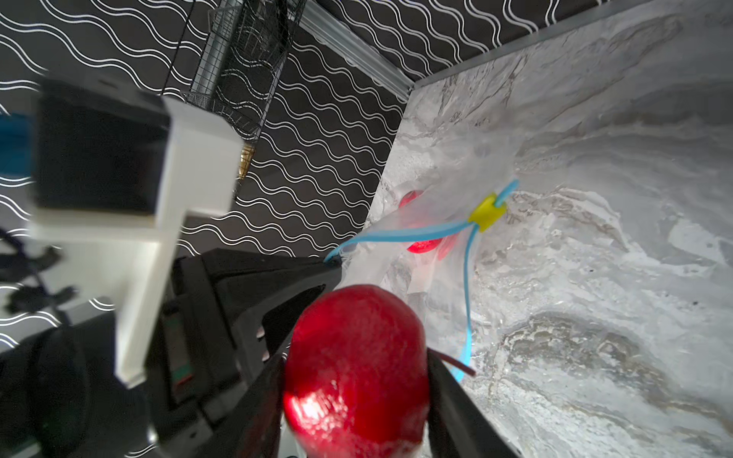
(1) In the actual world, the spot at (223, 399) is how far from the spot at (303, 41) in cm? Return JSON.
Solution: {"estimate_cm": 62}
(2) The spot at (299, 273) to the spot at (226, 229), how far in cm? Return JSON.
Solution: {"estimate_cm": 46}
(3) I'd like the distance from the camera to the spot at (350, 368). Report lengths in cm. Return JSON.
Solution: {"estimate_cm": 7}
(4) Next, the distance between the spot at (587, 161) and the spot at (451, 411). Report lengths in cm. Return JSON.
Solution: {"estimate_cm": 31}
(5) Give the range difference of the spot at (226, 229) relative to the spot at (587, 161). Report lengths in cm. Return JSON.
Solution: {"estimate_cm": 27}
